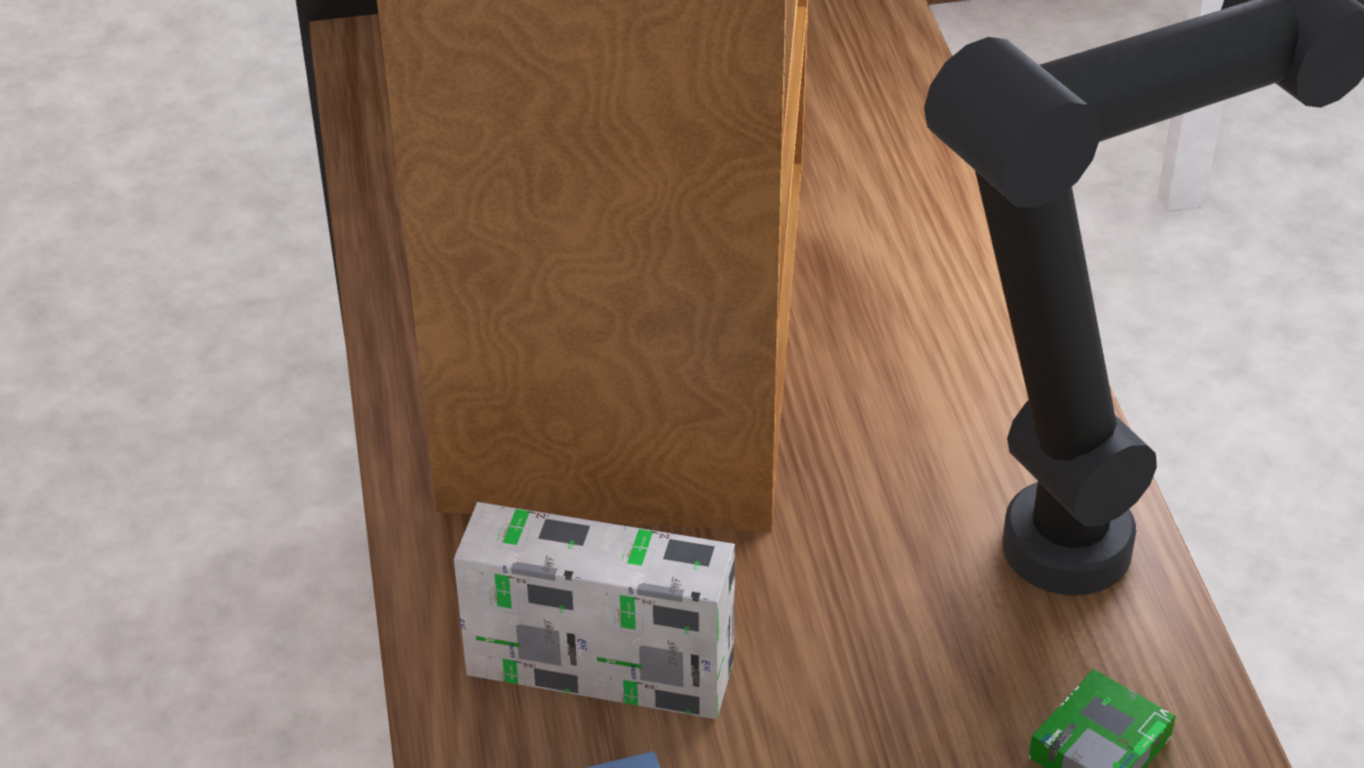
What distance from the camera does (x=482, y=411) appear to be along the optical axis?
1791 millimetres

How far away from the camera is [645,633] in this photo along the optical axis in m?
1.66

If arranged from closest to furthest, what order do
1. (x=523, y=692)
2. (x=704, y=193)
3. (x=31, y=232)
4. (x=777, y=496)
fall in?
(x=704, y=193)
(x=523, y=692)
(x=777, y=496)
(x=31, y=232)

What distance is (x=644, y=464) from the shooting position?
1.81 metres

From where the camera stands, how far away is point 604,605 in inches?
65.05

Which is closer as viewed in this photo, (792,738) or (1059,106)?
(1059,106)

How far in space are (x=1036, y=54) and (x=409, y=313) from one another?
1855 mm

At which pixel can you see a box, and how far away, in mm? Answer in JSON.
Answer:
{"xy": [596, 609], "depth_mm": 1657}

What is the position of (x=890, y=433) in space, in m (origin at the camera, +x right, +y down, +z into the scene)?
(0.176, 0.042, 1.937)

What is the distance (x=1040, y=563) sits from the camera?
1.78 metres

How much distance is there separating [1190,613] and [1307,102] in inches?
16.26

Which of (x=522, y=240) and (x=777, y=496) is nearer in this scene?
(x=522, y=240)

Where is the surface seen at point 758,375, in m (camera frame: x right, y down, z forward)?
(0.058, -0.006, 1.739)

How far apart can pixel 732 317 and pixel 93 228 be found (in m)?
1.89

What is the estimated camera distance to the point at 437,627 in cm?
178.1

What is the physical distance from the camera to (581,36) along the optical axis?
5.066 feet

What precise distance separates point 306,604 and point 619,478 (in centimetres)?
107.6

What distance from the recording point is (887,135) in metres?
2.25
